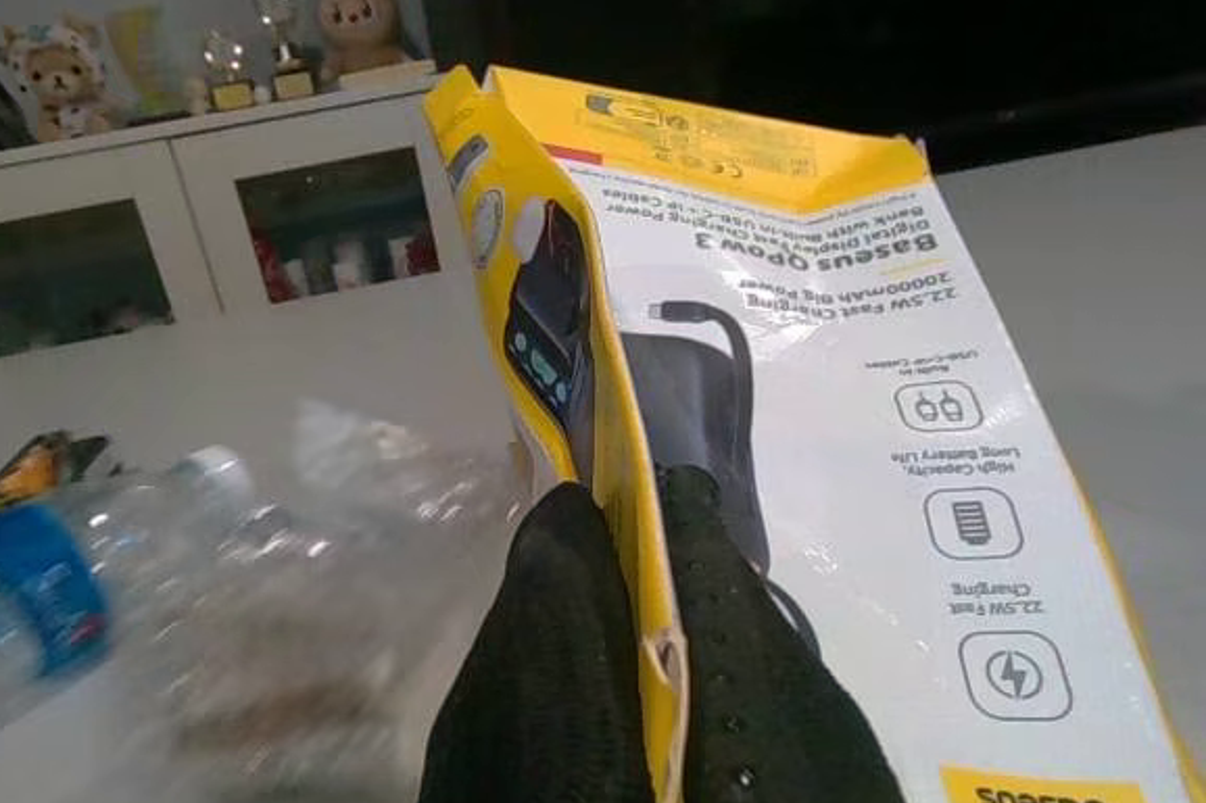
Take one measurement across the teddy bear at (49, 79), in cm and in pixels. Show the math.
Actual size ≈ 12.7 cm
Edges: (17, 85), (105, 70)
Apparent size = √((105 - 17)² + (85 - 70)²) = 89 px
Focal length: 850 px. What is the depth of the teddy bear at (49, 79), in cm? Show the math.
Depth = focal length · actual size / apparent size = 850 · 12.7 / 89 = 121.3 cm
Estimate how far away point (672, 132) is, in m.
0.185
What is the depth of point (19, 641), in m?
0.232
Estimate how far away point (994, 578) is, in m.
0.116
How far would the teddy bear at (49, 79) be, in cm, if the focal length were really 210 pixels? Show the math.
Depth = focal length · actual size / apparent size = 210 · 12.7 / 89 = 30.0 cm
